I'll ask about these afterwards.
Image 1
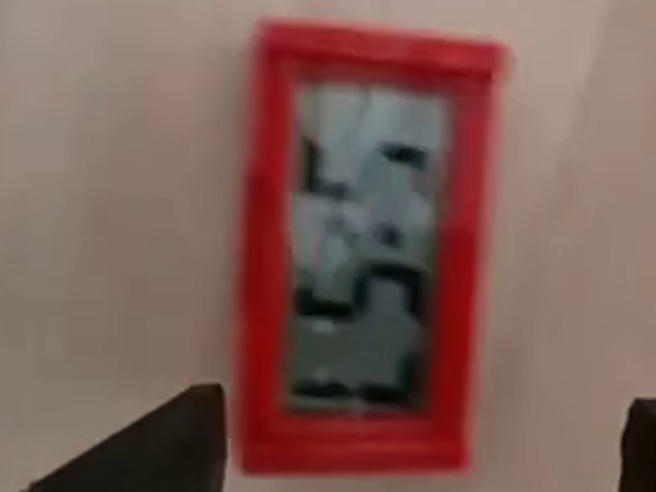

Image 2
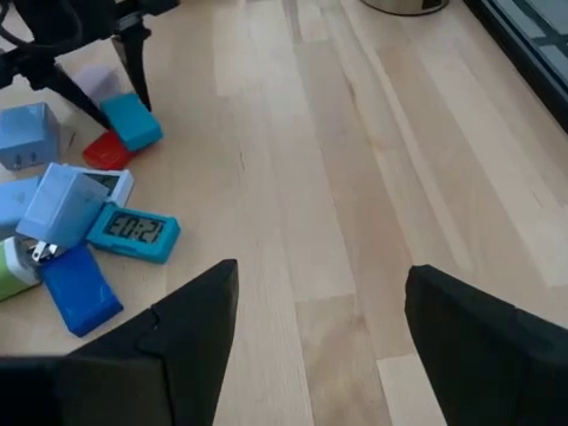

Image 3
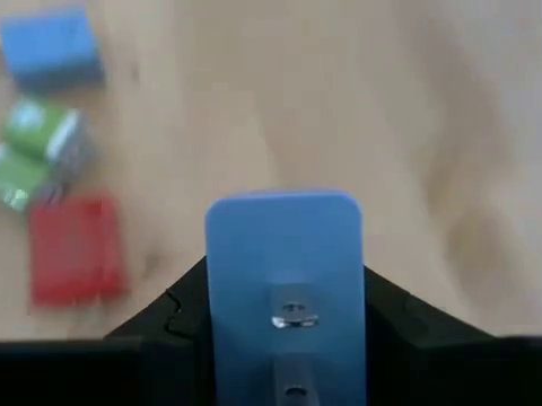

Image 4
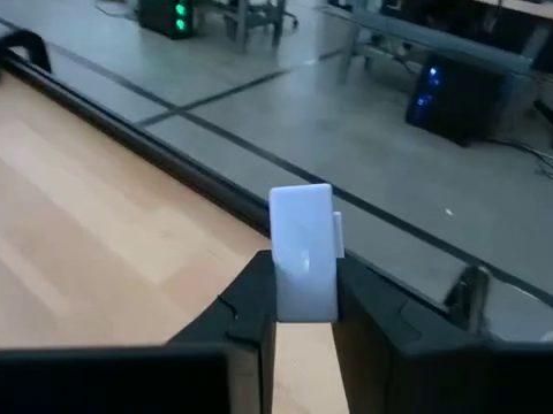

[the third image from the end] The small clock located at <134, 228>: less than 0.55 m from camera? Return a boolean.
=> true
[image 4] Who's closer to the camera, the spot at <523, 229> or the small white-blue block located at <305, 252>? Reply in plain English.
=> Comparing how far the spot at <523, 229> and the small white-blue block located at <305, 252> are from the camera, the nearer is the small white-blue block located at <305, 252>.
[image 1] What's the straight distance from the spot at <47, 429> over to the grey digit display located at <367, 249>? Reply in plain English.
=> Going straight from the spot at <47, 429> to the grey digit display located at <367, 249> covers 0.054 m.
